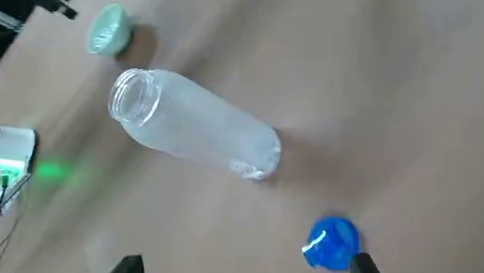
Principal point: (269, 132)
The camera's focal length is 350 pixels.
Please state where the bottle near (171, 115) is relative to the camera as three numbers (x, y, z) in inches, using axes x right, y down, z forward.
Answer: (-4.0, -0.7, 14.2)
